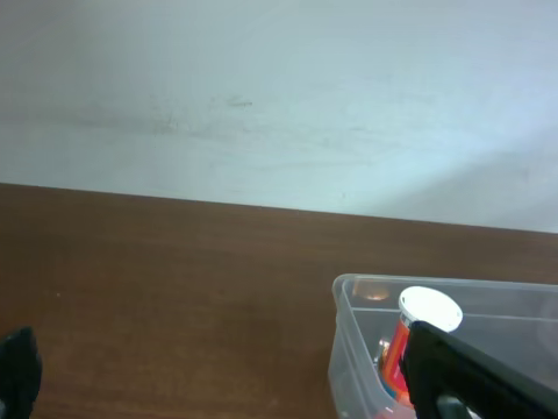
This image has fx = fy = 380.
Question: How much space is there between your fingertips and the container at (530, 321)?
(A) 3 centimetres
(B) 8 centimetres
(C) 17 centimetres
(D) 36 centimetres
Answer: (D) 36 centimetres

Question: fingers to the white cap at (427, 304) how far
(A) 11 centimetres
(B) 18 centimetres
(C) 49 centimetres
(D) 30 centimetres
Answer: (B) 18 centimetres

